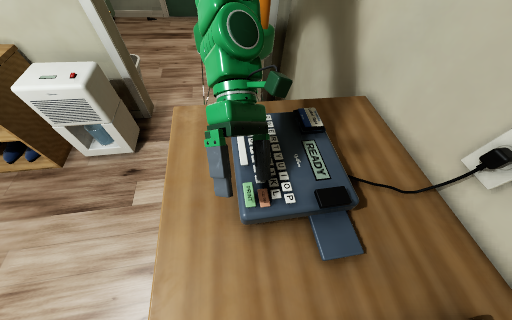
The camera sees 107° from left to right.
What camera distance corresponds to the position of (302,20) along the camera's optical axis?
1.05 m

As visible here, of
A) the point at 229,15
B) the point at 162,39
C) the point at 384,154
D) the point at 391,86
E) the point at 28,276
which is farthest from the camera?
the point at 162,39

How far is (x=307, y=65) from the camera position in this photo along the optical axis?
41.30 inches

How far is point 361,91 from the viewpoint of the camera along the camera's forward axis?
0.66m

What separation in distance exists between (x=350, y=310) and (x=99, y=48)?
175.2 cm

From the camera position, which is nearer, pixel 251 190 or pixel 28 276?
pixel 251 190

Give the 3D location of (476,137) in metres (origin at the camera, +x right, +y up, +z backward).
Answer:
(0.425, 0.043, -0.369)

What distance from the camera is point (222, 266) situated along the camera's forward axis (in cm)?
33.3

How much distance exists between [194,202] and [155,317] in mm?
186

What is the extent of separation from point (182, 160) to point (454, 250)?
1.941 ft

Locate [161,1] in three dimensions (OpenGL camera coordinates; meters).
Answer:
(-1.367, 2.292, -2.765)

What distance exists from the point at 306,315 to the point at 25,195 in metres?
1.84

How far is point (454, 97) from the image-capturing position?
1.304 ft

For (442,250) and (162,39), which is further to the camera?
(162,39)

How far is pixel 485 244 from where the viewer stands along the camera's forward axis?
1.218 ft

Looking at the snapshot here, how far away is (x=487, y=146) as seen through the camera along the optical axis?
348 millimetres

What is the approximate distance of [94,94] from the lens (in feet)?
3.50

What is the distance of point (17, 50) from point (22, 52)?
2.0cm

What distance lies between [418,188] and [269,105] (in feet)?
1.42

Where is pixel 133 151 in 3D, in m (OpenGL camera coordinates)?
(-0.929, 0.064, -1.451)

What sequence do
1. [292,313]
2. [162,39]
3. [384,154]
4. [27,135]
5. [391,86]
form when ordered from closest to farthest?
[292,313] → [384,154] → [391,86] → [27,135] → [162,39]

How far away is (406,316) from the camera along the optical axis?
12.13 inches

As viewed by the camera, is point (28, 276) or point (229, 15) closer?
point (229, 15)
